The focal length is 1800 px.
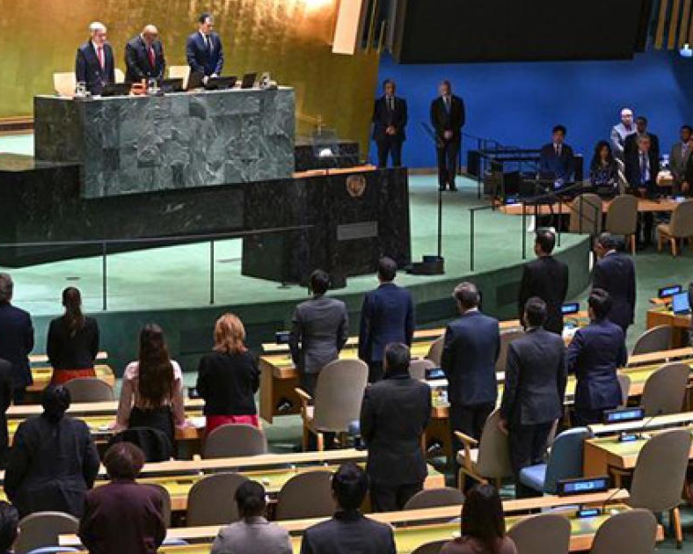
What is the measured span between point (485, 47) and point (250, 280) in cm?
628

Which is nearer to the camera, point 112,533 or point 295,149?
point 112,533

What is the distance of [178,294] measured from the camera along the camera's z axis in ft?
54.8

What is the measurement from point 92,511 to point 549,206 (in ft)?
46.4

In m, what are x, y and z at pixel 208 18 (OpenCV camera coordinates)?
(-1.43, -2.68, 18.77)

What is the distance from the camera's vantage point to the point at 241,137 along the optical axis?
60.7 ft

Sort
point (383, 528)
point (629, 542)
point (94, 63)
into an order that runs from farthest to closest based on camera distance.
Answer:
point (94, 63), point (629, 542), point (383, 528)

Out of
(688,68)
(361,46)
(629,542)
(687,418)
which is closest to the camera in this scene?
(629,542)

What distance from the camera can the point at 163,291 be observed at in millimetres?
16844

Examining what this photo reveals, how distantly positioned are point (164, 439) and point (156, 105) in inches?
307

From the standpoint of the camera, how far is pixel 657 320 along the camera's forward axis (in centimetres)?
1598

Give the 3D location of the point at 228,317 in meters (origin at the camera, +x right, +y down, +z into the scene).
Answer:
(-0.70, 0.24, 10.74)

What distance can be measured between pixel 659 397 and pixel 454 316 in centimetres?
564

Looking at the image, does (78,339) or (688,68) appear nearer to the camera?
(78,339)

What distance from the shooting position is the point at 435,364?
43.9 ft

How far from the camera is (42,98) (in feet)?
57.5

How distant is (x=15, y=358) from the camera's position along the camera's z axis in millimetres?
12371

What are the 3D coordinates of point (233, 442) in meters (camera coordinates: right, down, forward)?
(-0.67, 0.99, 10.73)

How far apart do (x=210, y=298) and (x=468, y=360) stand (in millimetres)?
5113

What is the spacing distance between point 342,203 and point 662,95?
38.6 feet

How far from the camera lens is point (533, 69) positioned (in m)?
27.6

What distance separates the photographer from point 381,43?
2257 cm

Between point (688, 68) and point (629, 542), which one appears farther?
point (688, 68)
